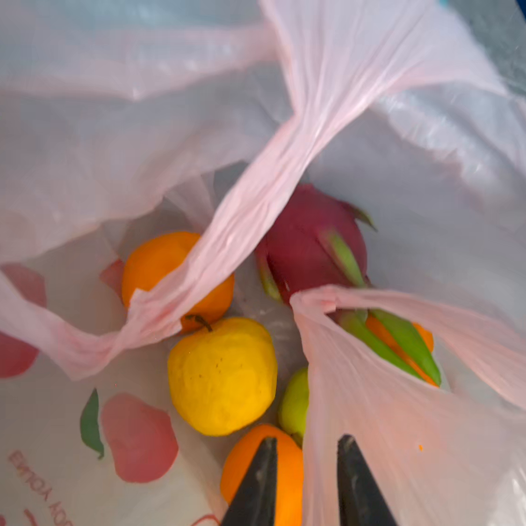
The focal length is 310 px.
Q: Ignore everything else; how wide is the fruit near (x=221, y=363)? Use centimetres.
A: About 7.0 centimetres.
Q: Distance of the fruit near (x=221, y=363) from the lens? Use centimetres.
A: About 19.8 centimetres.
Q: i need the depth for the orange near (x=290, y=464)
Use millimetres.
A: About 206 millimetres.
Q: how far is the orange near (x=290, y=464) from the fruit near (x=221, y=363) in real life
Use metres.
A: About 0.077 metres.
